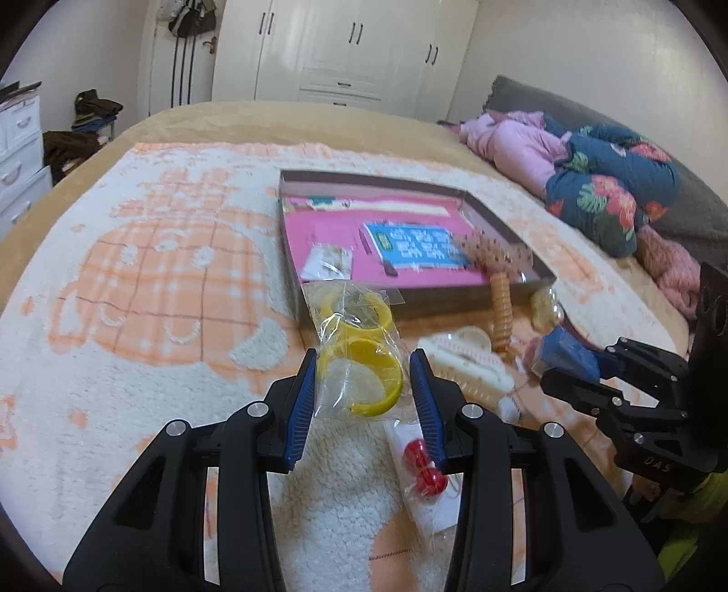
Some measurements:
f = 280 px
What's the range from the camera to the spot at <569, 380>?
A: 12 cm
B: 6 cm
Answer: A
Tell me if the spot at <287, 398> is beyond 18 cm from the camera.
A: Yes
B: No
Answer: B
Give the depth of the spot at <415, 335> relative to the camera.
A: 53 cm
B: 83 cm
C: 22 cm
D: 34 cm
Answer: C
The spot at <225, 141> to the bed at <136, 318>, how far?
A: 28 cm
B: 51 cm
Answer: B
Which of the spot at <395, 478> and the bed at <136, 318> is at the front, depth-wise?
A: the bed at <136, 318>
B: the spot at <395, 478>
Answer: B
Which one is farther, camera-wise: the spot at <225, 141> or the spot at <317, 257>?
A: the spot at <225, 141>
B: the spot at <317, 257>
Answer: A
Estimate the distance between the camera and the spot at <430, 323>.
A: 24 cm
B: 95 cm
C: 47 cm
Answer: A
